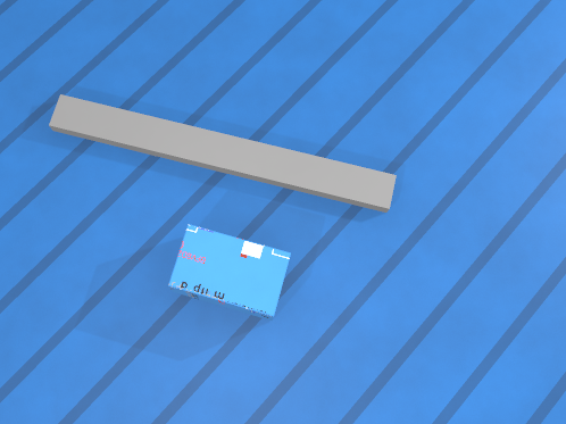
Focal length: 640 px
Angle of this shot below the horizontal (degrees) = 75 degrees
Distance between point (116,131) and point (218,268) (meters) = 0.15 metres
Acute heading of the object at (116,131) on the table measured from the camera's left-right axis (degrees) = 14 degrees
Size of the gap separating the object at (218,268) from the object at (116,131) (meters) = 0.06 metres
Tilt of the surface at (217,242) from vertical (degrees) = 90 degrees
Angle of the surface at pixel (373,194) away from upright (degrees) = 90 degrees
